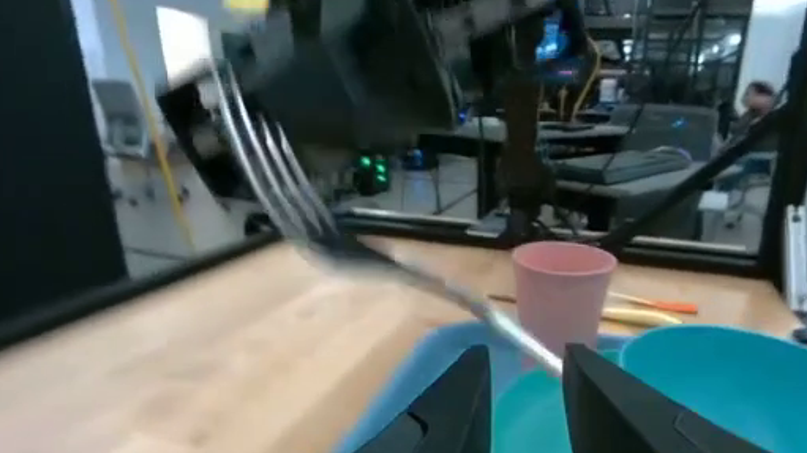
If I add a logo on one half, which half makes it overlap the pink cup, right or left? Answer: right
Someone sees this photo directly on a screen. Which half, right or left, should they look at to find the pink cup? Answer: right
